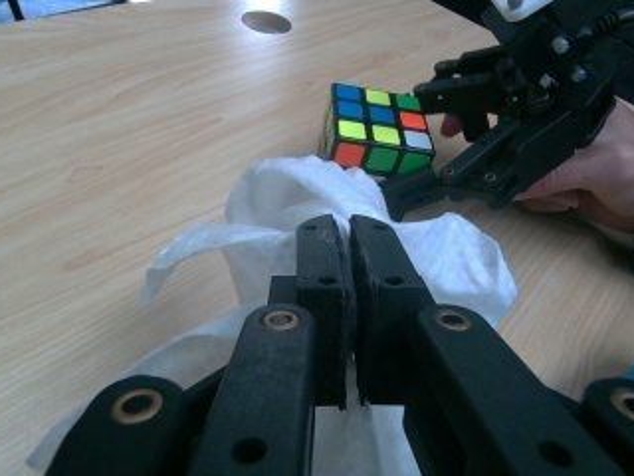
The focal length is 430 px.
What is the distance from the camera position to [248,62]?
36.7cm

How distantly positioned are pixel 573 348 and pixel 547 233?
0.088 metres

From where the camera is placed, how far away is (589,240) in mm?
300

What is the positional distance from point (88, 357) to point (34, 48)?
0.882 feet

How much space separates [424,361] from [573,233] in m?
0.283

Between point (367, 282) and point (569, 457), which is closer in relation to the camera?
point (569, 457)

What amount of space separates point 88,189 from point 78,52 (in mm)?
156

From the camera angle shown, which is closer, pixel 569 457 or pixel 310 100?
pixel 569 457

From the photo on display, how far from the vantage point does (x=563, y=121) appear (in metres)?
0.214

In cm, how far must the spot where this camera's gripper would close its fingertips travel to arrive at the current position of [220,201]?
15.7

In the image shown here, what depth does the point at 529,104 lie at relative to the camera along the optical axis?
224 millimetres

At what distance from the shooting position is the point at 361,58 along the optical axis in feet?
1.345

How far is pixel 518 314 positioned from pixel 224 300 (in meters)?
0.162

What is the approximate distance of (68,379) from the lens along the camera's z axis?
17.3 centimetres

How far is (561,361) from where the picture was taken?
229 mm

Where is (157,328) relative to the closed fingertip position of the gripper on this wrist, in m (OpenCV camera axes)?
(-0.079, 0.034, 0.082)

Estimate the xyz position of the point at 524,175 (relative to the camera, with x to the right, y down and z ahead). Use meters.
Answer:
(0.106, -0.032, 0.224)

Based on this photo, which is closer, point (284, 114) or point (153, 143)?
point (153, 143)

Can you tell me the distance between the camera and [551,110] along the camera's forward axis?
0.221m

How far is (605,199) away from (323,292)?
0.257 metres

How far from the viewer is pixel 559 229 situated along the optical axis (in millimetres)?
302

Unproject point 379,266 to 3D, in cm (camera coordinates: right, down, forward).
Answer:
(1.2, 0.6, 8.5)

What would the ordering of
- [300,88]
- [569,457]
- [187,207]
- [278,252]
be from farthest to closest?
[300,88]
[187,207]
[278,252]
[569,457]

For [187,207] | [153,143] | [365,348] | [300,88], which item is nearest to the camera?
[365,348]

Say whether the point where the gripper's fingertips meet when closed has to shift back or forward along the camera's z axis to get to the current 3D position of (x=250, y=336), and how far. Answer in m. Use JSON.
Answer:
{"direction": "back", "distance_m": 0.046}

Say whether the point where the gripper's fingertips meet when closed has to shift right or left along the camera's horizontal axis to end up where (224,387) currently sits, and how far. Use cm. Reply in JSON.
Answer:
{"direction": "left", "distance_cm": 1.8}

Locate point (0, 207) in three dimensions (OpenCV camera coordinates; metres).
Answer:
(-0.168, -0.016, 0.221)
